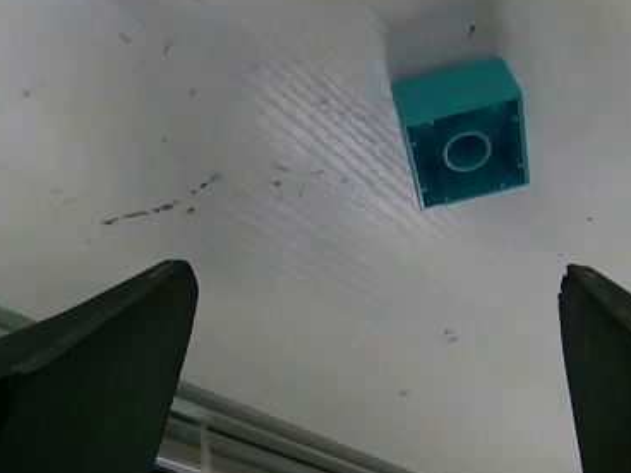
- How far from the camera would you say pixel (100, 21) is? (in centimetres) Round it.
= 17
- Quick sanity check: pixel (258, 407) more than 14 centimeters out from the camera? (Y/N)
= Y.
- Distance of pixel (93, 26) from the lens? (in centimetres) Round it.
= 17
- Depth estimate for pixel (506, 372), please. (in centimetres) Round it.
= 29
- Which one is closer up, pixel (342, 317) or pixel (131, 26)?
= pixel (131, 26)
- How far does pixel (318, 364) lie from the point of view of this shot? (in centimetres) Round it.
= 27
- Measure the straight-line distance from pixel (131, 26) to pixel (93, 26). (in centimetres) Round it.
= 1
